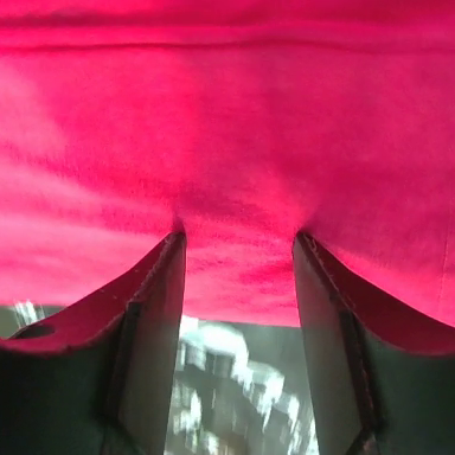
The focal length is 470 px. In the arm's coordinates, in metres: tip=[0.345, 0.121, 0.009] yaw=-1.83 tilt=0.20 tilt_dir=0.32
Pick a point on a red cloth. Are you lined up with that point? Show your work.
Red cloth: at (379, 74)
Where the gripper would land: (238, 244)
Offset right in the image ~ 0.034 m
Offset up in the image ~ 0.061 m
Image right, in the arm's axes = (cos(yaw), sin(yaw)) = (cos(-1.83), sin(-1.83)) = (-0.256, -0.967)
Image up, in the arm's axes = (-sin(yaw), cos(yaw)) = (0.967, -0.256)
Move = offset right * image right + offset up * image up = 0.034 * (-0.256, -0.967) + 0.061 * (0.967, -0.256) = (0.050, -0.048) m
Target = tip + move = (0.345, 0.121) + (0.050, -0.048) = (0.395, 0.073) m
Length of the move = sqrt(0.050**2 + (-0.048)**2) = 0.069 m
Lined up (within 0.02 m)? 0.069 >= 0.02, so no
